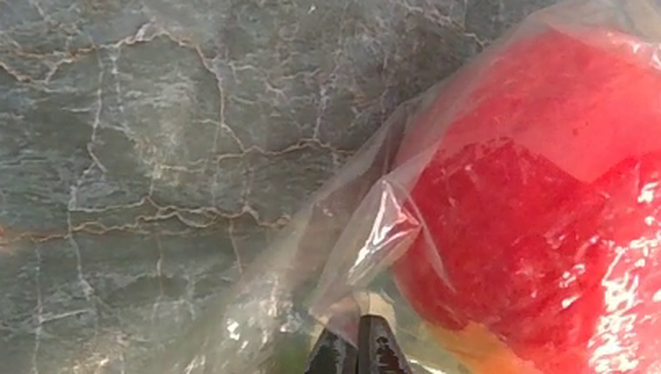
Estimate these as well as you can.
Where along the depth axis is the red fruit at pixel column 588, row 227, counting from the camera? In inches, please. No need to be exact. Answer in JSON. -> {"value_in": 5}
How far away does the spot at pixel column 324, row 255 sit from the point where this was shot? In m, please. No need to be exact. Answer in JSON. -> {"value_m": 0.17}
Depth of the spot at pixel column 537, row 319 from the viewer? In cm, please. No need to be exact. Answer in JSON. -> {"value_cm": 12}
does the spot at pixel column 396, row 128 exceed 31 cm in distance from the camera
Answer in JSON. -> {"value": false}
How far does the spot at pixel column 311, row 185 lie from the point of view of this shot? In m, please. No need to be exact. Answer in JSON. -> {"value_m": 0.17}
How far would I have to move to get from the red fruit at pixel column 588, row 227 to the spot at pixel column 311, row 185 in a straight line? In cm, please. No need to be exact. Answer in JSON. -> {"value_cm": 7}
